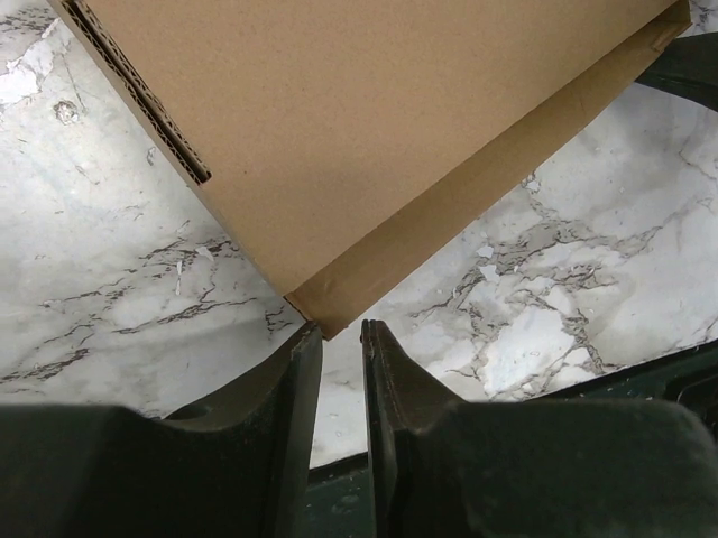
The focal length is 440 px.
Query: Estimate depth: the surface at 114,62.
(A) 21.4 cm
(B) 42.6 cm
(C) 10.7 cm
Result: C
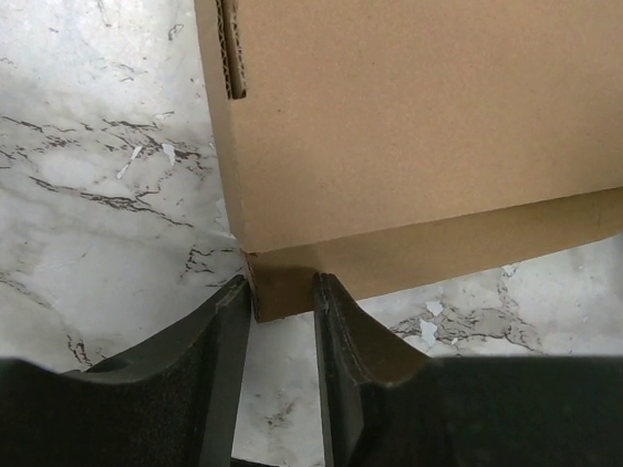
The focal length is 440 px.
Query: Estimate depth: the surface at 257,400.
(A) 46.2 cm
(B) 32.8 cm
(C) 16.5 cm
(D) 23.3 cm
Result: C
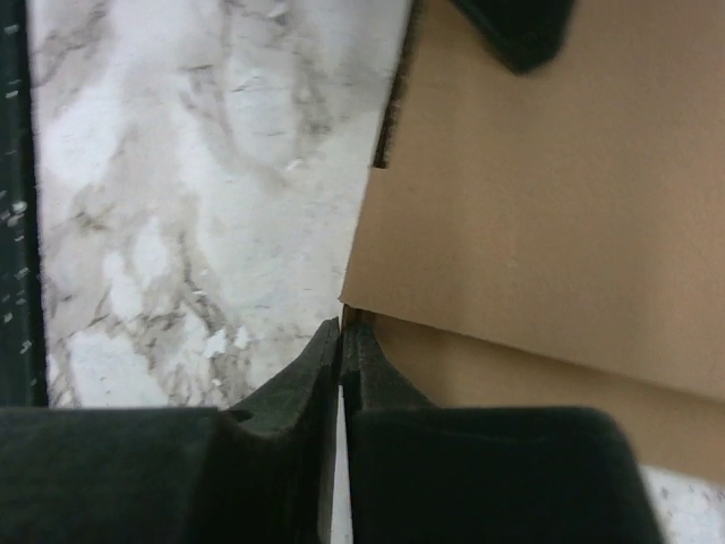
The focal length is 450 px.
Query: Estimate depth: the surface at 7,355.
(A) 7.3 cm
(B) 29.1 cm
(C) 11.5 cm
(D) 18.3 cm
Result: D
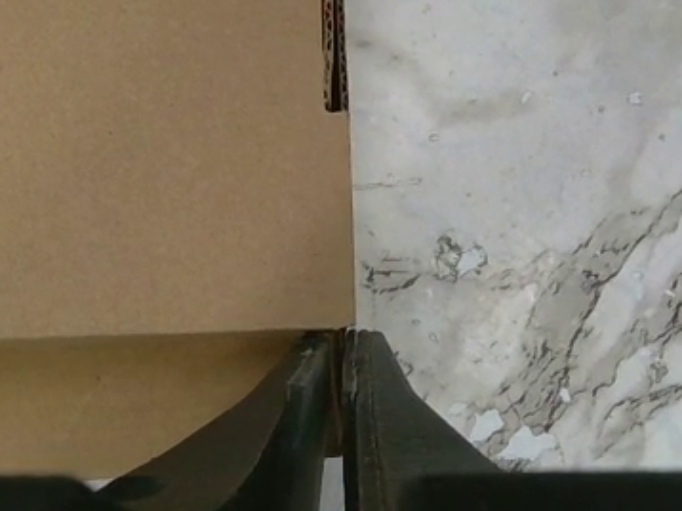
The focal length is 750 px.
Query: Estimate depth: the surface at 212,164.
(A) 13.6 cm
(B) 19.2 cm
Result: A
